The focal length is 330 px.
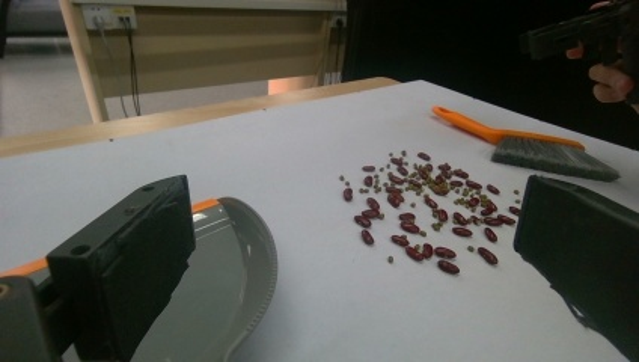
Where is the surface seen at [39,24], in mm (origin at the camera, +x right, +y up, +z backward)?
(-2369, 1324, -2755)

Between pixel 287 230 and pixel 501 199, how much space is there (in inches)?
8.80

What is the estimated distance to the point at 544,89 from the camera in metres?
0.813

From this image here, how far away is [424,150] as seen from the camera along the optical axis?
0.417 meters

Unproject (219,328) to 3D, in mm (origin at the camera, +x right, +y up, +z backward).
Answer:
(-56, -82, -182)

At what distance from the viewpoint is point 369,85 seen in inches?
28.18

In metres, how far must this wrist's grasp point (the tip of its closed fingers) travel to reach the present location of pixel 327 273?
0.135

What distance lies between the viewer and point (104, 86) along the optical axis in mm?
1366

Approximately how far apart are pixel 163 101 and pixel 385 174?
148.4 cm

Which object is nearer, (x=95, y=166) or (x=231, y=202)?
(x=231, y=202)

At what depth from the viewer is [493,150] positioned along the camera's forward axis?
43.5cm

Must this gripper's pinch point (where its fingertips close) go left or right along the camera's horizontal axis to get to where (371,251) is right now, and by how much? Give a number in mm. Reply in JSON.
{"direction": "right", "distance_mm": 31}

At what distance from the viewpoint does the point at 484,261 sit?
10.08 inches

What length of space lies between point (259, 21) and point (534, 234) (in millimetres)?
1722

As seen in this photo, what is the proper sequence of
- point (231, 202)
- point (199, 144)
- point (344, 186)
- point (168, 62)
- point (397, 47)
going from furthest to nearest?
point (168, 62)
point (397, 47)
point (199, 144)
point (344, 186)
point (231, 202)

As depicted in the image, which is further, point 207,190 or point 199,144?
point 199,144

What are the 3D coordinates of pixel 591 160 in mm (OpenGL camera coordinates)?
(338, 26, -403)

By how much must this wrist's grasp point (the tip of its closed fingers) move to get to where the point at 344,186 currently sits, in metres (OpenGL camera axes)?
(0.015, -0.003, -0.217)

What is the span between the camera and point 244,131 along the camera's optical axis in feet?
1.348

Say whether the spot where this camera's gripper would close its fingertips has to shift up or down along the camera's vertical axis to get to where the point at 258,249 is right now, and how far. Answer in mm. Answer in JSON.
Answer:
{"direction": "down", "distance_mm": 45}

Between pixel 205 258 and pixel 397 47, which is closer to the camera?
pixel 205 258

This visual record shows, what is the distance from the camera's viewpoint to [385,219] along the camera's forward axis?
0.948ft

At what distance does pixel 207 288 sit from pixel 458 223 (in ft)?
0.711

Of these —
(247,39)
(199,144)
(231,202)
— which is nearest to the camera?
(231,202)

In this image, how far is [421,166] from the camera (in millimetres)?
373

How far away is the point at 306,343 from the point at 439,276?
4.36 inches

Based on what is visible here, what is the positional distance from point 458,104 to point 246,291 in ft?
1.724
